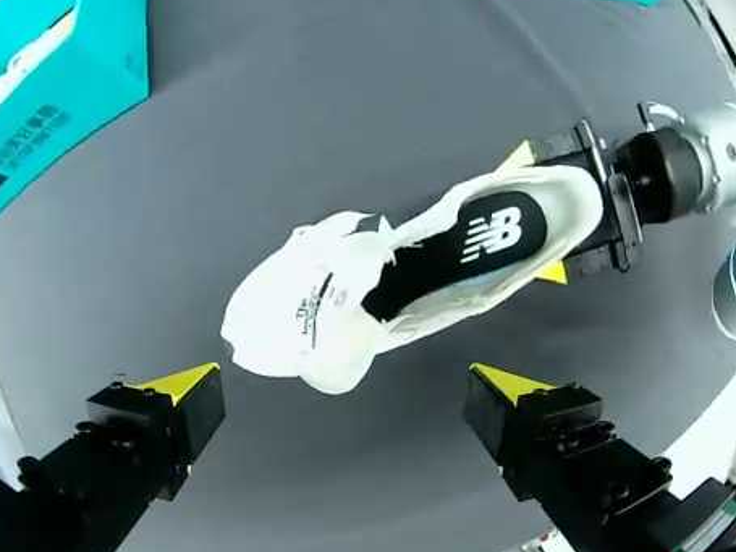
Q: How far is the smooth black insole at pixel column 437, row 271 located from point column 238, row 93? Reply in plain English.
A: Straight-line distance, the smooth black insole at pixel column 437, row 271 to point column 238, row 93: 25 centimeters.
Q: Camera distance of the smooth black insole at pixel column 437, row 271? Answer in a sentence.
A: The camera is separated from the smooth black insole at pixel column 437, row 271 by 26 centimeters.
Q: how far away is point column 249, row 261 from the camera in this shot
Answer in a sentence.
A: From the lens, point column 249, row 261 is about 29 centimeters away.
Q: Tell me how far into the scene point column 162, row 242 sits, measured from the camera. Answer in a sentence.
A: Measured from the camera, point column 162, row 242 is 28 centimeters away.
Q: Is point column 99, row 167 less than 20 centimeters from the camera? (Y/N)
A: N
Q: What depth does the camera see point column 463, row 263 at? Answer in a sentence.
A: The distance from the camera to point column 463, row 263 is 25 centimeters.
